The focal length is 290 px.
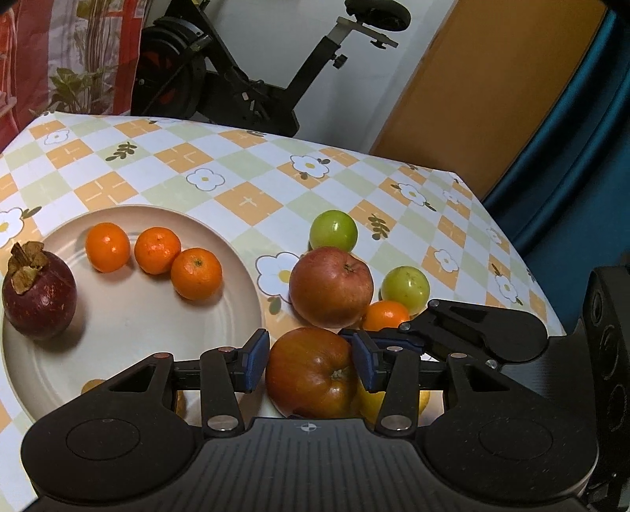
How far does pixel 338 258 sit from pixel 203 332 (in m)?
0.111

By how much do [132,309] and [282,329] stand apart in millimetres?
117

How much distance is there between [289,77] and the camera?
1.060 m

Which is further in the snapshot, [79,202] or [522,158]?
[522,158]

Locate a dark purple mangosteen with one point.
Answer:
(39, 299)

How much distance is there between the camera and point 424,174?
552 millimetres

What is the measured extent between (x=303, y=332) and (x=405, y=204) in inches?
12.84

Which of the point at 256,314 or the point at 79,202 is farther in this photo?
the point at 79,202

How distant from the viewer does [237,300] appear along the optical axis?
0.213m

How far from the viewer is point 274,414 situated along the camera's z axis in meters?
0.180

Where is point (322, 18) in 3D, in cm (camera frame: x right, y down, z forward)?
(5.0, -97.5, 85.3)

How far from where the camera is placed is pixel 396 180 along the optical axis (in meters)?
0.473

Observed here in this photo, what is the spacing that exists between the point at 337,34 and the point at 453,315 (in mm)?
909

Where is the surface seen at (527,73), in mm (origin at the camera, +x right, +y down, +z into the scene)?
(479, -426, 405)

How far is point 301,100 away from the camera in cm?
113.3

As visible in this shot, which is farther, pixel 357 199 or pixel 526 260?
pixel 526 260

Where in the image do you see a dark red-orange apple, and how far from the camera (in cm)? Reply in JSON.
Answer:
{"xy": [310, 373], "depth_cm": 15.5}

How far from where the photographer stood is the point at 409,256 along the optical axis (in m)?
0.348

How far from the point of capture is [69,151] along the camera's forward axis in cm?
25.6
